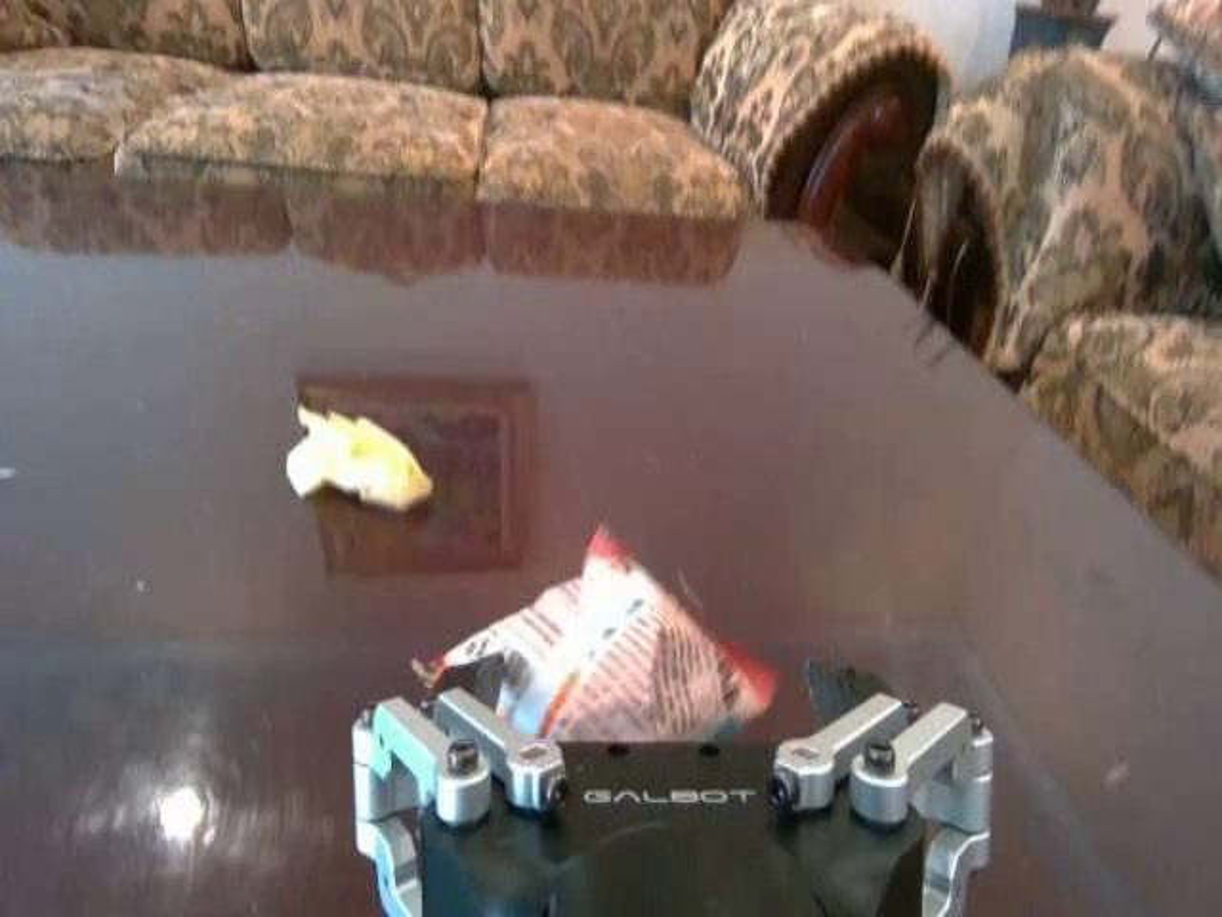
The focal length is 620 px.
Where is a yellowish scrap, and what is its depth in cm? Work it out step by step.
Position in the image: (358, 463)
Endpoints: (290, 449), (429, 475)
Size in the image = √((429 - 290)² + (475 - 449)²) = 141 px
True size ≈ 8.1 cm
Depth = focal length · true size / size in the image = 620 · 8.1 / 141 = 35.6 cm
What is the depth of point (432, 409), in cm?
42.3
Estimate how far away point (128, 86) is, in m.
1.151
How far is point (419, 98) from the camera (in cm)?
134.6
